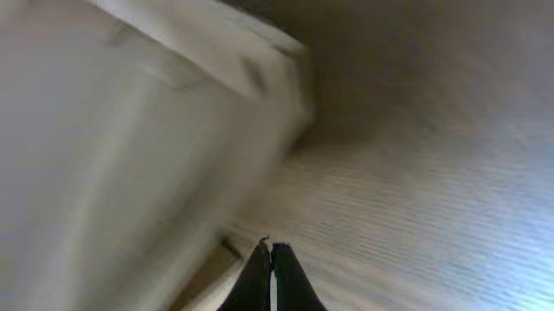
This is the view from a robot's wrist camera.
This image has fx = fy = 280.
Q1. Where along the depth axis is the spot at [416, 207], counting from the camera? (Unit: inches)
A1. 4.3 inches.

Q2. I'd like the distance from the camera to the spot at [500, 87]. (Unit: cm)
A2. 8.6 centimeters.

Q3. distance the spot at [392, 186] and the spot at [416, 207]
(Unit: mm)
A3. 12 millimeters.

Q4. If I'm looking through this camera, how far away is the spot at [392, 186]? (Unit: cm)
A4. 11.3 centimeters.

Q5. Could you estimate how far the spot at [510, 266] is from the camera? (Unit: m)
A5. 0.097 meters.

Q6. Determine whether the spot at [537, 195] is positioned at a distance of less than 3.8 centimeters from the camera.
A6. Nope.

